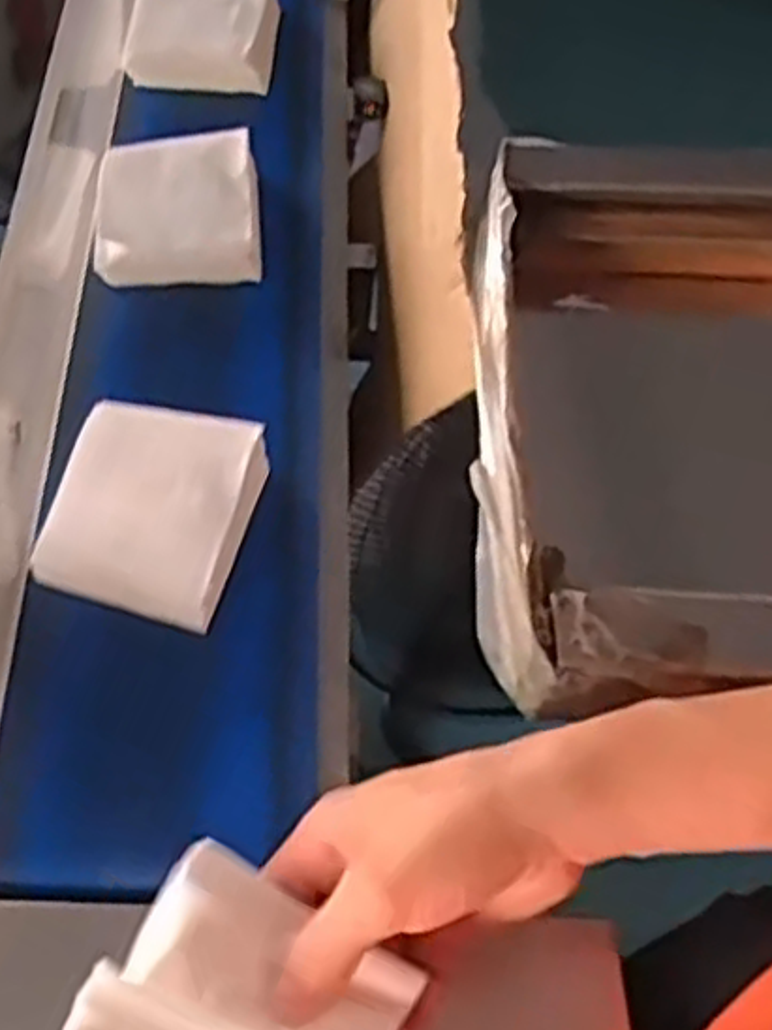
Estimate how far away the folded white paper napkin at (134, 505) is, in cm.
55.8
